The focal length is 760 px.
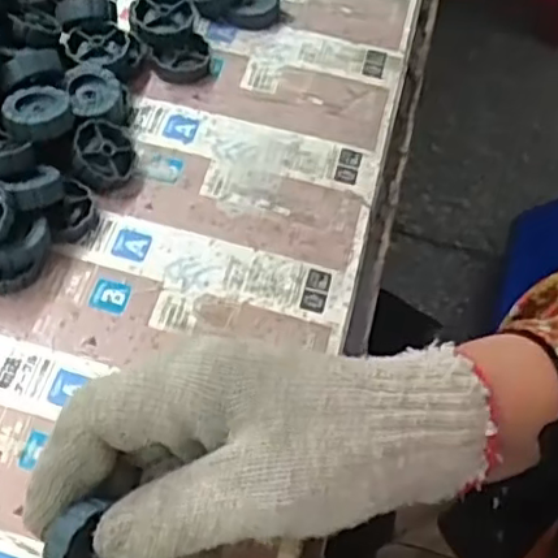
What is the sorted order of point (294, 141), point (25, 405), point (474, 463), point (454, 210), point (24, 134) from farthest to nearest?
point (454, 210), point (294, 141), point (24, 134), point (25, 405), point (474, 463)

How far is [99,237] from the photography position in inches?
16.92

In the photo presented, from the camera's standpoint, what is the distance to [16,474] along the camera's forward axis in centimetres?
34.5

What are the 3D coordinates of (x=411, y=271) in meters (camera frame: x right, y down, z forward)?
(0.204, -0.009, 1.245)

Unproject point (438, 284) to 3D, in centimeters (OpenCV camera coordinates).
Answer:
(24.5, 1.1, 123.8)

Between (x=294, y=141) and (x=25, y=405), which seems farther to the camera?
(x=294, y=141)

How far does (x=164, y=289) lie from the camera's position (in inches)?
16.36

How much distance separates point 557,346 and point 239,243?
0.612 ft

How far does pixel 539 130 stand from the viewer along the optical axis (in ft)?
4.55

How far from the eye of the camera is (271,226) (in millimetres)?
449

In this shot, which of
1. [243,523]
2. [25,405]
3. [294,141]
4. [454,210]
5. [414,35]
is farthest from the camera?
[454,210]

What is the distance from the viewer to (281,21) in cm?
53.7

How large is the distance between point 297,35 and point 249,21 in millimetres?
34

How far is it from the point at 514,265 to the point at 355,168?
0.83m

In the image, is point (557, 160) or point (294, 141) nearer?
point (294, 141)

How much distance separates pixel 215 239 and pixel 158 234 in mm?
33

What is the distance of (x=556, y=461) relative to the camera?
32.0 centimetres

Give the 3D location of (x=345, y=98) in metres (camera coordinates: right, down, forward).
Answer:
(0.041, -0.115, 0.513)

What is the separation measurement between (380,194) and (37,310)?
218 mm

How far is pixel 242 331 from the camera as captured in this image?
413 millimetres

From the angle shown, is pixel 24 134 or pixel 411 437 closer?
pixel 411 437

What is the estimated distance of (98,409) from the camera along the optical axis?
0.27m

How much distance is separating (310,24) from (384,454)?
361 millimetres
